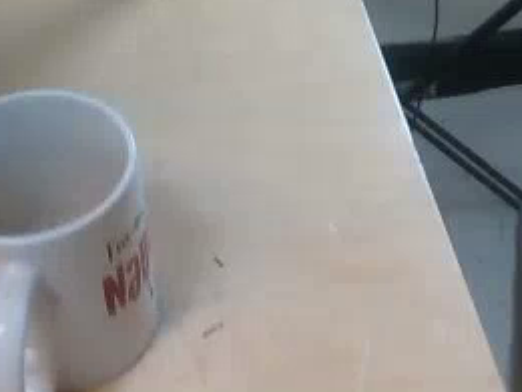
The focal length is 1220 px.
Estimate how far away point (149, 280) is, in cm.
50.0
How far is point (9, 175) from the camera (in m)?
0.512
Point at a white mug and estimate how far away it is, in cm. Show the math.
Location: (31, 177)
Edge pixels: (8, 97), (91, 385)
Apparent size = sqrt((91 - 8)**2 + (385 - 97)**2) = 300 px
Real size ~ 12.0 cm
Distance = focal length * real size / apparent size = 1220 * 12.0 / 300 = 48.8 cm
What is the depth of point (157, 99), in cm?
63.3
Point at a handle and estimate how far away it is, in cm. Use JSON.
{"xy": [19, 362], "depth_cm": 42.4}
